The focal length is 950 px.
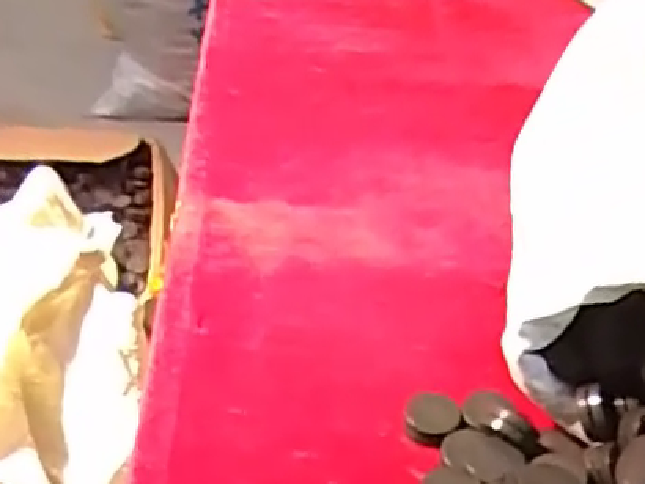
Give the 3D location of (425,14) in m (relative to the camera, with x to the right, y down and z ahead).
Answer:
(0.105, -0.230, 0.986)

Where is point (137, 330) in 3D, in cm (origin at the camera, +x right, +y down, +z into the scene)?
(-22.7, 11.0, 116.4)

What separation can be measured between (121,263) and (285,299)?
87.3 cm

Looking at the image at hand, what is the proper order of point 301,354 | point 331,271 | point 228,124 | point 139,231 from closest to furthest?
1. point 301,354
2. point 331,271
3. point 228,124
4. point 139,231

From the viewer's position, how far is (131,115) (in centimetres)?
208.9

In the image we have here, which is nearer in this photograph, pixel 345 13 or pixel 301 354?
pixel 301 354

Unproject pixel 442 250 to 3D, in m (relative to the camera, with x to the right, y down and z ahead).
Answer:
(0.090, 0.007, 0.705)

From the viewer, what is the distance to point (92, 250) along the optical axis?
1.16 meters

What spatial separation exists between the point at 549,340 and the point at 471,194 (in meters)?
0.26

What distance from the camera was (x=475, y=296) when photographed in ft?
2.14

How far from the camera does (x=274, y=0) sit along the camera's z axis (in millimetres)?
984

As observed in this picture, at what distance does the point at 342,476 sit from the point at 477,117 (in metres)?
0.40

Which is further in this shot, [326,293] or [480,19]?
[480,19]

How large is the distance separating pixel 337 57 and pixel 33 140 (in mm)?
922

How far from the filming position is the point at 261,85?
84.7 cm

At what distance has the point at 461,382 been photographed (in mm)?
594

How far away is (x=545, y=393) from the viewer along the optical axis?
521 mm

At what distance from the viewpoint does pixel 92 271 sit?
115.2 centimetres

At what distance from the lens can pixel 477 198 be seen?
752 millimetres

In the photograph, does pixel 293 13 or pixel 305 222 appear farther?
pixel 293 13

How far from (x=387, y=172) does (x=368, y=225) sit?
62 millimetres

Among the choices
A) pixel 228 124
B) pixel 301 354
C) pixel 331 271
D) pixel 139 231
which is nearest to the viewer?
pixel 301 354

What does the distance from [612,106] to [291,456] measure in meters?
0.36
